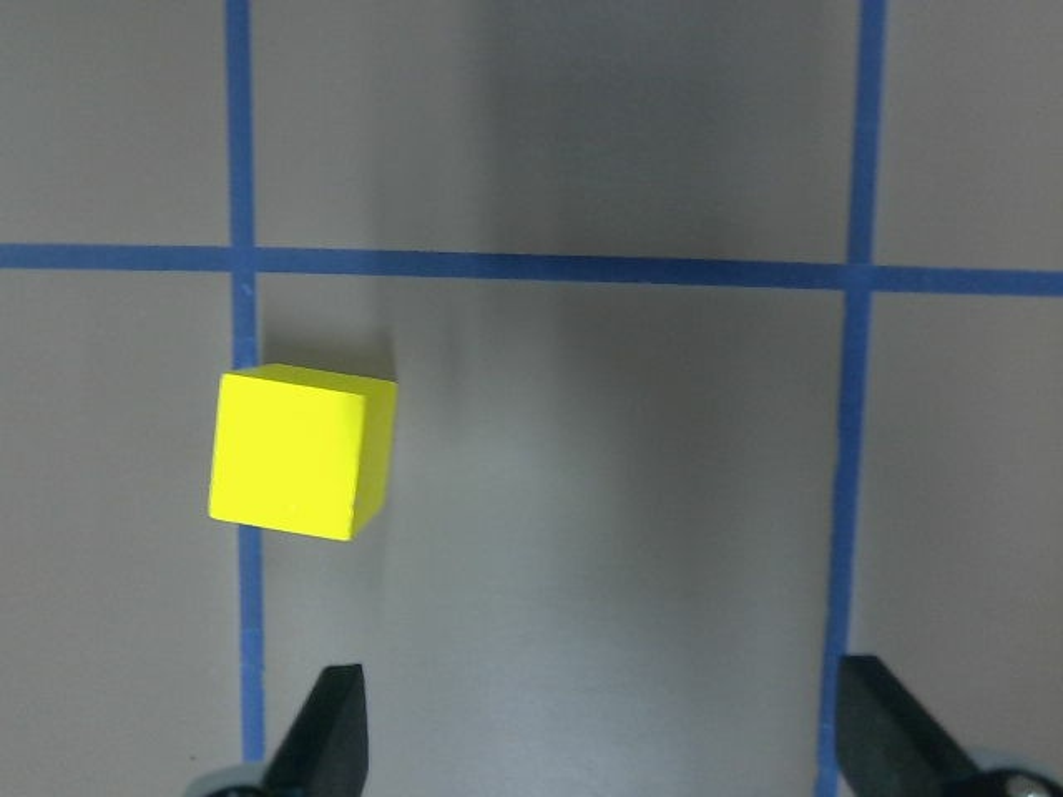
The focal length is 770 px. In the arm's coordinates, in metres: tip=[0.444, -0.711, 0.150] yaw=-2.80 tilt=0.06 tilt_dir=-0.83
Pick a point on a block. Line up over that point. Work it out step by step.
Block: pixel (304, 432)
Where the gripper would land: (579, 524)
Offset right in the image ≈ -0.092 m
Offset up in the image ≈ 0.043 m
Image right, in the arm's axes = (cos(yaw), sin(yaw)) = (cos(-2.80), sin(-2.80)) = (-0.942, -0.335)
Image up, in the arm's axes = (-sin(yaw), cos(yaw)) = (0.335, -0.942)
Move = offset right × image right + offset up × image up = -0.092 × (-0.942, -0.335) + 0.043 × (0.335, -0.942) = (0.101, -0.010) m
New position = tip + move = (0.444, -0.711) + (0.101, -0.010) = (0.545, -0.721) m
Length of the move = √(0.101² + (-0.010)²) = 0.101 m
Lined up before the move (within 0.02 m)? 0.101 ≥ 0.02, so no
